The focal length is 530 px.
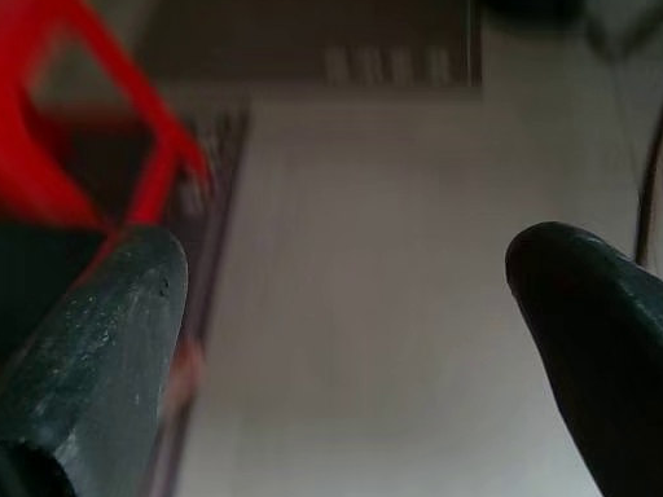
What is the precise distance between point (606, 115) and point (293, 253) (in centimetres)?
60.1

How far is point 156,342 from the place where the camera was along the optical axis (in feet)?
0.257

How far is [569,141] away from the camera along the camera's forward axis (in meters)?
0.903

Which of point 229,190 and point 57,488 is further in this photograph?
point 229,190

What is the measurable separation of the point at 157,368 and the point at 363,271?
2.582 feet

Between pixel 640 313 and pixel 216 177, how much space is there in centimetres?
95.2

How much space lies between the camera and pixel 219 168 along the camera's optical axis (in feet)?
3.245

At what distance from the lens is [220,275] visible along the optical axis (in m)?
0.887

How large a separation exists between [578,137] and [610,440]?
941mm

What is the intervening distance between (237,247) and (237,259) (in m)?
0.023

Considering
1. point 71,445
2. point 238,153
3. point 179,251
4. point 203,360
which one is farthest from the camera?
point 238,153

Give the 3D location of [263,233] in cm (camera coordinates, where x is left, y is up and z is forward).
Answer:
(12.1, 2.6, 91.5)

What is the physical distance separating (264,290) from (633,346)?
82.0 cm

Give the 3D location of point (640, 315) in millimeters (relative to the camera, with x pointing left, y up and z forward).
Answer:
(-39, -9, 68)

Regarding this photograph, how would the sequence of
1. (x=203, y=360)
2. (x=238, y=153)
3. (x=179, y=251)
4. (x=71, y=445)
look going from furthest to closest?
(x=238, y=153) > (x=203, y=360) > (x=179, y=251) > (x=71, y=445)

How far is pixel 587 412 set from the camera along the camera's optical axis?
8.0 cm

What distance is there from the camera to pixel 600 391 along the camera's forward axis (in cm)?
7.6

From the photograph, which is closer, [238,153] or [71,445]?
[71,445]

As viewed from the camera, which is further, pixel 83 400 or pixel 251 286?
pixel 251 286

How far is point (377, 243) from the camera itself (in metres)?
0.878

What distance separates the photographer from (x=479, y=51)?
3.476ft

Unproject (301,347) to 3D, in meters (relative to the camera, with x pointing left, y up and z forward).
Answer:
(0.049, -0.155, 0.825)

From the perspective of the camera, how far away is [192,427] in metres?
0.784
